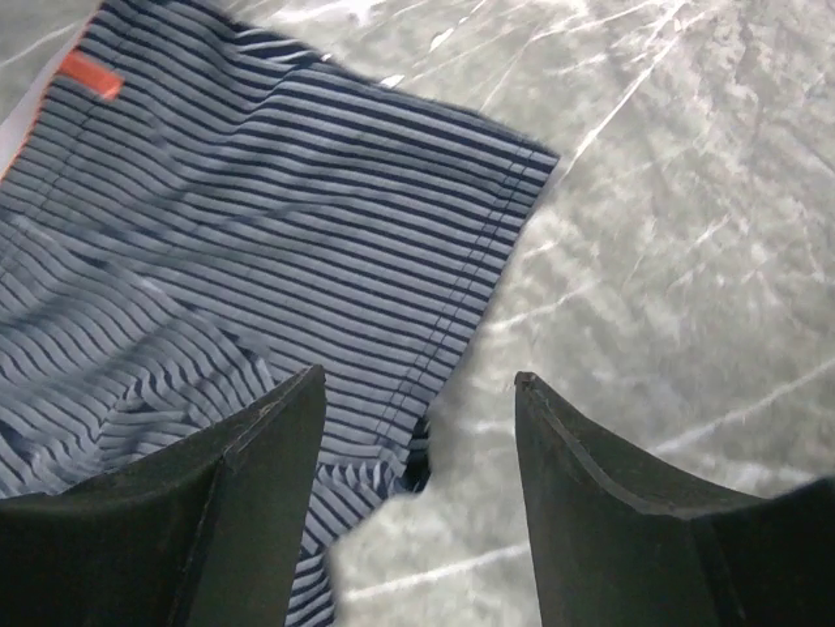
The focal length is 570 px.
Q: How far does the striped cloth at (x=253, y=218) sit from the gripper fingertips? A rough figure will do.
A: The striped cloth is 14 cm away.
